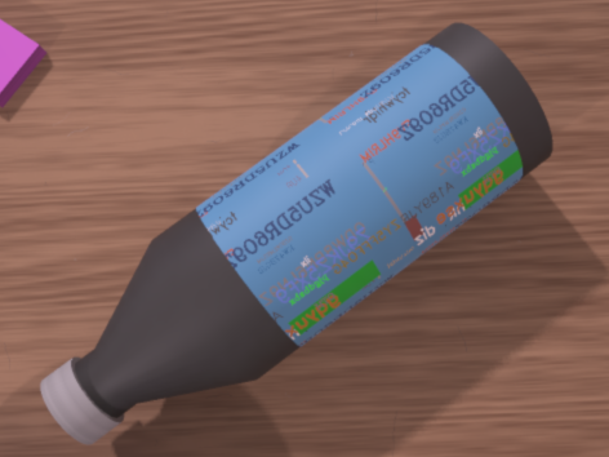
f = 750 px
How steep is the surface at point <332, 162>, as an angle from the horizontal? 14 deg
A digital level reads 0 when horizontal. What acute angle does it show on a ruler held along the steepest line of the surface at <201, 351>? 42 deg
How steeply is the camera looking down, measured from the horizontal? 76 deg
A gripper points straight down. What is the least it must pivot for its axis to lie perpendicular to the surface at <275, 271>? 20 deg
